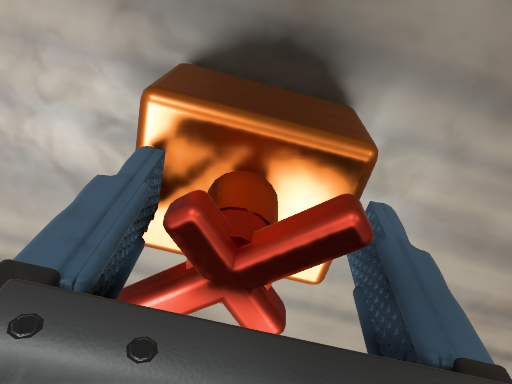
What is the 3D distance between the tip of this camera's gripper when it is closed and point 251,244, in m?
0.046

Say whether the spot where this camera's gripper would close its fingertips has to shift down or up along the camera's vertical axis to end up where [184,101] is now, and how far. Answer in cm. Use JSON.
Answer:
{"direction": "up", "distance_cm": 3.9}

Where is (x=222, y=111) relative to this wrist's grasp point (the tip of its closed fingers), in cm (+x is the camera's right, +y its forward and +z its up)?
(-1.5, -1.6, 3.5)

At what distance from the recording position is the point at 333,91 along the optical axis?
0.620ft

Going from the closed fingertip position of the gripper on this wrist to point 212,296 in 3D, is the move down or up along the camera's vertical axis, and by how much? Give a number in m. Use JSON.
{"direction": "down", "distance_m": 0.027}

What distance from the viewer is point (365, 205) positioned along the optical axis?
0.720 feet

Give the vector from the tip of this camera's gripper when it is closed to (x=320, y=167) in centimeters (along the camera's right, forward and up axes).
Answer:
(2.3, -0.9, 1.5)

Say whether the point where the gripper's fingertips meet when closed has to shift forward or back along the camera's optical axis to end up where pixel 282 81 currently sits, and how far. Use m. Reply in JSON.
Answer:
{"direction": "forward", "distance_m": 0.035}

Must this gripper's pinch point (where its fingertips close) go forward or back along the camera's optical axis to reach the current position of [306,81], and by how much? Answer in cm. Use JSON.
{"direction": "forward", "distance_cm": 3.4}

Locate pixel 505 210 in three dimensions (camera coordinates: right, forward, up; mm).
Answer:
(145, 216, -11)

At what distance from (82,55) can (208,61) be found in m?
0.064

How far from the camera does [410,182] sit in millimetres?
211

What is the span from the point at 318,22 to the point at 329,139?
0.069m

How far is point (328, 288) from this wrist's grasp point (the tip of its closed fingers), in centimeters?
12.5

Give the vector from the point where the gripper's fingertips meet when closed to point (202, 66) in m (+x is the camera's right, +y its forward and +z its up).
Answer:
(-0.029, 0.033, 0.068)

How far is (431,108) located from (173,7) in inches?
5.40

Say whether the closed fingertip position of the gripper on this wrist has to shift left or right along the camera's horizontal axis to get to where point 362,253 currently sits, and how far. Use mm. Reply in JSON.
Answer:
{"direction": "right", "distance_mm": 39}

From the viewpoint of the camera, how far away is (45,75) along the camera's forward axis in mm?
194

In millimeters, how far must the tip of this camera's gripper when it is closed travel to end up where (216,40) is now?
86

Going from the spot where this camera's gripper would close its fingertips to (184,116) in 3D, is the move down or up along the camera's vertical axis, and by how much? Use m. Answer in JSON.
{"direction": "up", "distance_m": 0.033}
